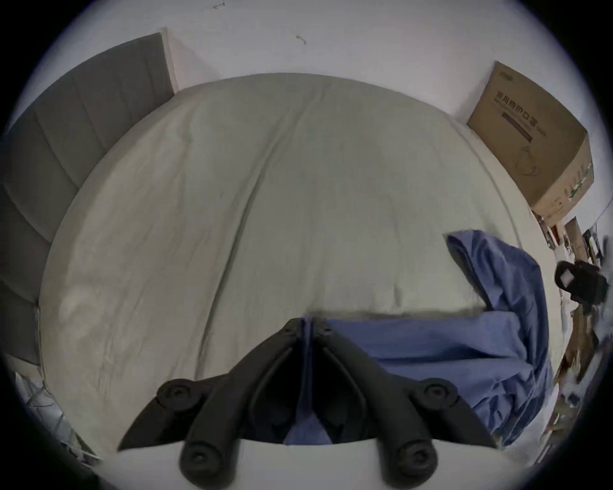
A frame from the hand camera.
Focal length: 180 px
<question>Find the depth of the surface at (x=209, y=293). Use inches. Answer in JSON.</question>
<answer>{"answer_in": 5.2}</answer>
<question>What is the distance between the camera and the surface at (x=211, y=262) in inches? Answer in JSON.</question>
<answer>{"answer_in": 5.7}</answer>
<question>What distance is there between the surface at (x=211, y=262) and the surface at (x=369, y=195) in inches? Answer in JSON.</question>
<answer>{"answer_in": 7.0}</answer>
<question>Please tell me the depth of the surface at (x=164, y=231) as seen from the camera. Use inches. Answer in JSON.</question>
<answer>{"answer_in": 6.0}</answer>
